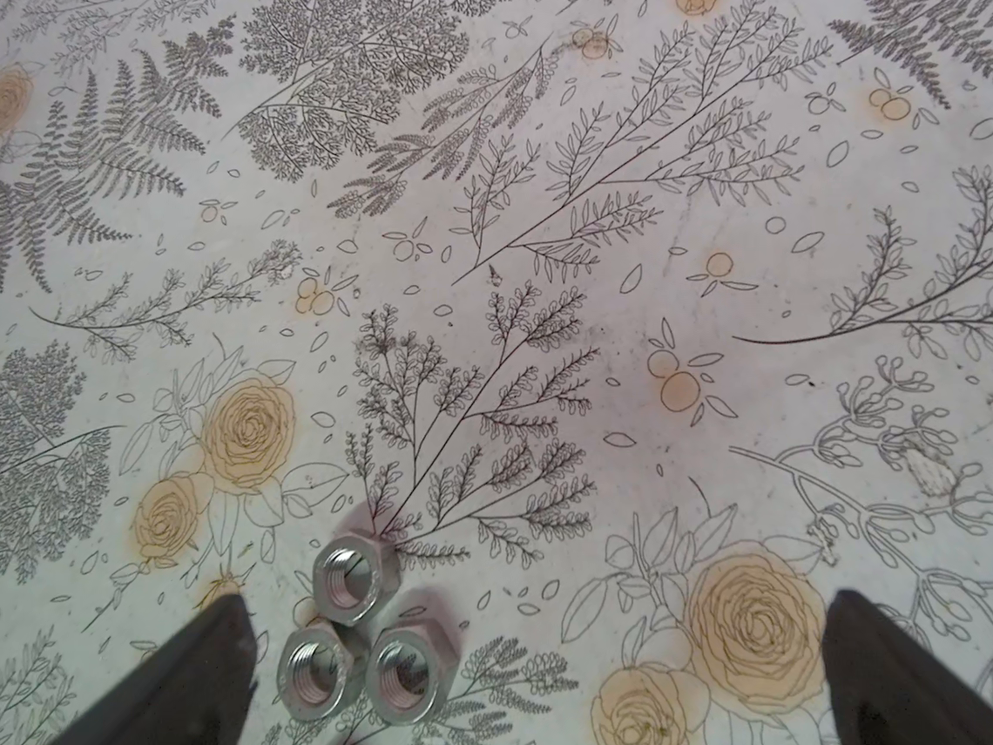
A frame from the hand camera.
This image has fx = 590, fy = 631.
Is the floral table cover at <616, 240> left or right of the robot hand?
Right, that's it.

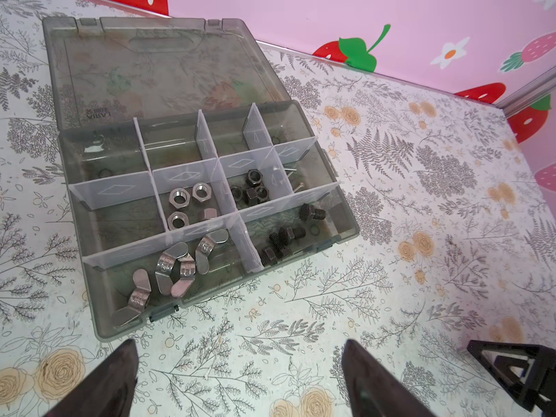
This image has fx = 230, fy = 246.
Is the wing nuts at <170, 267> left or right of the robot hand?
Left, that's it.

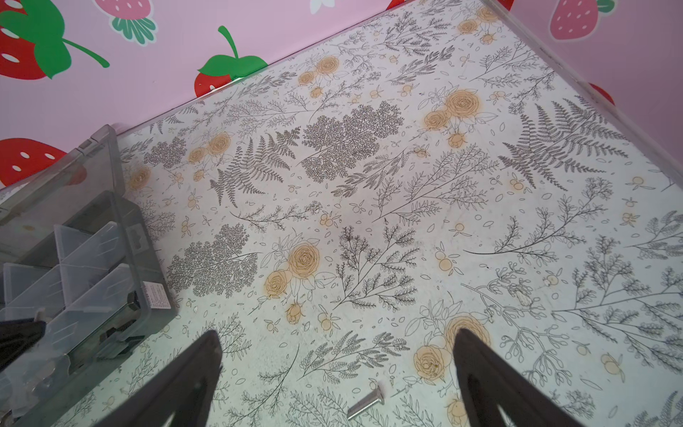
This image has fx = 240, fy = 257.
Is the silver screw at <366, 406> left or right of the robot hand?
Right, that's it.

